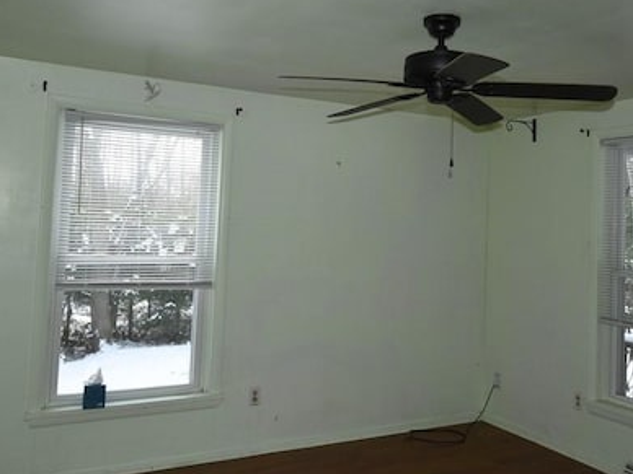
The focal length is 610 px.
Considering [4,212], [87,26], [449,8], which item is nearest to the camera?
[449,8]

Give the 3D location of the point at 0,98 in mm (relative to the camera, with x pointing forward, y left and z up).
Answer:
(3509, 1769, 784)

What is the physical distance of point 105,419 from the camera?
3.82 meters

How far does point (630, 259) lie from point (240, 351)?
2658 millimetres

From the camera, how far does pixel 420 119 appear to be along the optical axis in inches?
187

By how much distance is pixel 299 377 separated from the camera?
14.3 ft

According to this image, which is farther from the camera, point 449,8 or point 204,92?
point 204,92

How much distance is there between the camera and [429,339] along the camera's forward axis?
15.8 ft

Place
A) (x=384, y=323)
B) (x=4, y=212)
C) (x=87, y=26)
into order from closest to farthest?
1. (x=87, y=26)
2. (x=4, y=212)
3. (x=384, y=323)

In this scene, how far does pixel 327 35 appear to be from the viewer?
2854 mm

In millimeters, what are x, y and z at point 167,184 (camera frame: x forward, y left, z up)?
(3959, 947, 337)

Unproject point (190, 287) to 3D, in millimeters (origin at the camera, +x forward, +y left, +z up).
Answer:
(4048, 811, -321)

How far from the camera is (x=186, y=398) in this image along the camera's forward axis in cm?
402

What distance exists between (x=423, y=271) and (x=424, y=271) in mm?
14

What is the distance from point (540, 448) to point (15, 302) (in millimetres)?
3608

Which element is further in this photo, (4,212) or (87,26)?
(4,212)

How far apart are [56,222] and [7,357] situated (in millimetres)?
792

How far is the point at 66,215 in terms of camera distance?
12.2ft

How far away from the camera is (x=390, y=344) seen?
15.3 ft

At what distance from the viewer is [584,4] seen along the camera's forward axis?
2316mm

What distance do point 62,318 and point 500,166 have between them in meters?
3.39

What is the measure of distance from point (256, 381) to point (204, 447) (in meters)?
0.51

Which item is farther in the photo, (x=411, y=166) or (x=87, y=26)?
(x=411, y=166)
